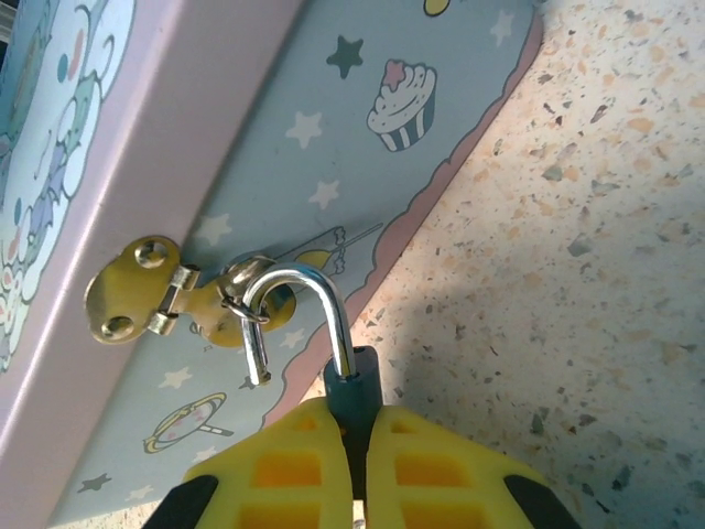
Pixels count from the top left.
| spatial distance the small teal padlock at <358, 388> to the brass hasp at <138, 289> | 4 centimetres |
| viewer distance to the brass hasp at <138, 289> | 7 centimetres |
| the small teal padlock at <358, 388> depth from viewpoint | 8 centimetres |
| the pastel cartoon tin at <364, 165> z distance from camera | 9 centimetres |
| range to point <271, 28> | 6 centimetres |
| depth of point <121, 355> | 8 centimetres |
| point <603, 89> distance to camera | 9 centimetres |
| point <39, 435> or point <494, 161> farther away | point <494, 161> |
